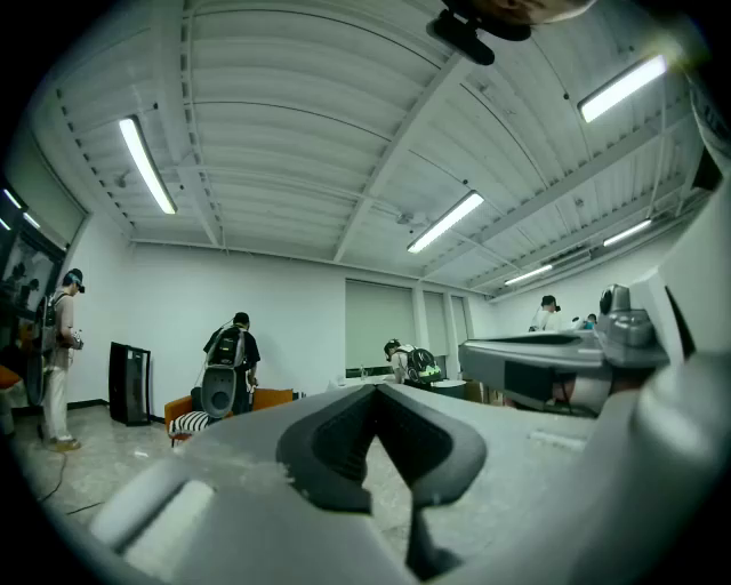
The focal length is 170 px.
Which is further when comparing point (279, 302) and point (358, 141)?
point (279, 302)

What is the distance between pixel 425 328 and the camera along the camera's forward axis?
3405 mm

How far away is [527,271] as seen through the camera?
313.2 cm

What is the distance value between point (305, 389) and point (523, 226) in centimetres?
412.3

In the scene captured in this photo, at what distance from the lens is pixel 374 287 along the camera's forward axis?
3.258m

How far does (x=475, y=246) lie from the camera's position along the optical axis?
2.521 m

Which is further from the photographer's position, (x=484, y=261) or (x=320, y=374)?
(x=484, y=261)

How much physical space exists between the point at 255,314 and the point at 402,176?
2.561m

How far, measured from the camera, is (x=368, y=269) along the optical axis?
306.8 centimetres

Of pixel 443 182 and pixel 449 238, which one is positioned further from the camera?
pixel 449 238

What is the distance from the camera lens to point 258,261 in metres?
2.417

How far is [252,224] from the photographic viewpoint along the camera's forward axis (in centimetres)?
204.7

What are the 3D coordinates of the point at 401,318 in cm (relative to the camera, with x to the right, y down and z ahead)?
(60.1, 41.1, 334.4)

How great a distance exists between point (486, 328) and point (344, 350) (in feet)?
12.221

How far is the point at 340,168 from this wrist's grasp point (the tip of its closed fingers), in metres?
1.915

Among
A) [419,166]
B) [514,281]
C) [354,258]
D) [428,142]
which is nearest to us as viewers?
[428,142]

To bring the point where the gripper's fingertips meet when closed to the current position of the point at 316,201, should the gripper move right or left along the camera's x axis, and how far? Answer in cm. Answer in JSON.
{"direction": "left", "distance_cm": 64.0}

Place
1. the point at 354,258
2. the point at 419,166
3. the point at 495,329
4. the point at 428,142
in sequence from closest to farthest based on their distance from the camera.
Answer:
the point at 428,142
the point at 419,166
the point at 354,258
the point at 495,329

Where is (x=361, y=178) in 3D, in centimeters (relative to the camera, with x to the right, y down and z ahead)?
(-9.6, -123.3, 159.3)

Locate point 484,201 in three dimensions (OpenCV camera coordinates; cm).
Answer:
(145.7, -122.5, 181.5)

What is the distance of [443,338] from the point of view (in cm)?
366.5

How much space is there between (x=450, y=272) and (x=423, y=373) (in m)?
2.670

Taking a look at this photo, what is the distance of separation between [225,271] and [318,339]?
1.771 metres

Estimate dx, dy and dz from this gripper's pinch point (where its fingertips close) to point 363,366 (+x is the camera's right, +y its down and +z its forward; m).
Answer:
(-0.123, 1.082, 2.624)

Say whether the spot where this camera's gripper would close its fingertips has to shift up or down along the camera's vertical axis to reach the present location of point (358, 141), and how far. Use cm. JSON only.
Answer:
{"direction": "up", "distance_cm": 141.7}

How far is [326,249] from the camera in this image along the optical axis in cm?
281.2

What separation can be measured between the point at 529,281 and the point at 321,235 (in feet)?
15.408
